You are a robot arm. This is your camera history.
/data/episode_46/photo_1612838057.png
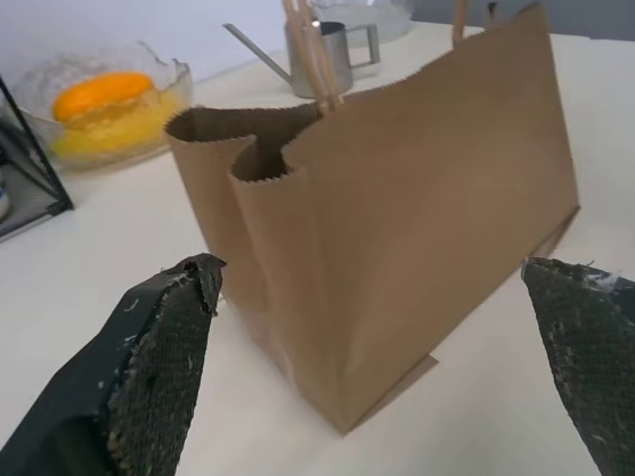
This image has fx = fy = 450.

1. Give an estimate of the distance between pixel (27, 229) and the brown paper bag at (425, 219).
13.8 inches
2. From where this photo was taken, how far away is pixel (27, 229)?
15.6 inches
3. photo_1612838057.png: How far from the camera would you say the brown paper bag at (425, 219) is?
8.1 inches
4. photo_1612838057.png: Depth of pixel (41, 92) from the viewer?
20.4 inches
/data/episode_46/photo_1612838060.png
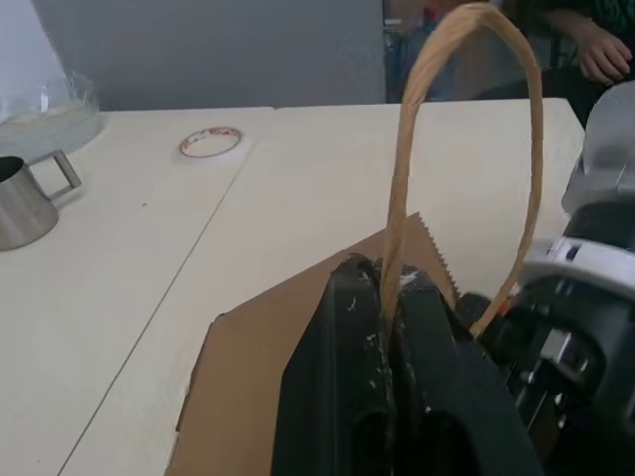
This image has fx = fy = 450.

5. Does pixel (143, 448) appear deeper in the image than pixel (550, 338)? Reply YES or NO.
YES
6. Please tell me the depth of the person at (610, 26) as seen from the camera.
36.5 inches
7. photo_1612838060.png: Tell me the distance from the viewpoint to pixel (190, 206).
19.8 inches
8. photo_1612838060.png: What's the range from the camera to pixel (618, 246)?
5.3 inches
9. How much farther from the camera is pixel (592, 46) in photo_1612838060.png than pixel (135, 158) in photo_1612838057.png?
17.8 inches
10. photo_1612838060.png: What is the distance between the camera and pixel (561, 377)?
4.7 inches
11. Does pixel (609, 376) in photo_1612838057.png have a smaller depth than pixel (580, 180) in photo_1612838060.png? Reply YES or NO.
YES
